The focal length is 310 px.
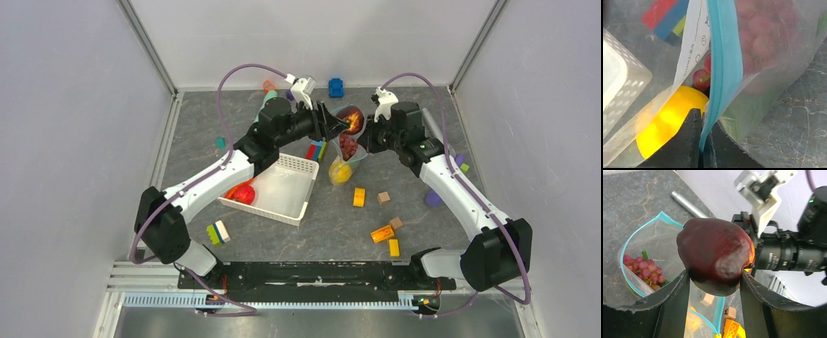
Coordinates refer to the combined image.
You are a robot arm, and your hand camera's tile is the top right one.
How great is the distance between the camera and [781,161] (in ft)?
1.084

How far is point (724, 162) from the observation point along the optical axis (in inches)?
3.31

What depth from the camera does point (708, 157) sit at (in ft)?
0.296

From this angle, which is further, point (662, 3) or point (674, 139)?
point (662, 3)

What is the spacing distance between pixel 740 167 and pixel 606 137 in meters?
0.315

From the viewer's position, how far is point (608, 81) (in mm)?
295

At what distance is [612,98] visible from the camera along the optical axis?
290 mm

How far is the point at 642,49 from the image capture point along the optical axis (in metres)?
0.380

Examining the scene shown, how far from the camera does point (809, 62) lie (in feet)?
1.071

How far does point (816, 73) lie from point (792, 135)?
0.233ft

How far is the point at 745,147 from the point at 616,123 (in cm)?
15.4

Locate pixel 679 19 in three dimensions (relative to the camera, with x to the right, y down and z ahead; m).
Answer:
(-0.039, -0.071, 0.336)

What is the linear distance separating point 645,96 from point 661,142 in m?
0.136

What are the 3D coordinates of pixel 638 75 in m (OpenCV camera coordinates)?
(-0.078, -0.008, 0.310)

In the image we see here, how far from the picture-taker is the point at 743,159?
0.088 m
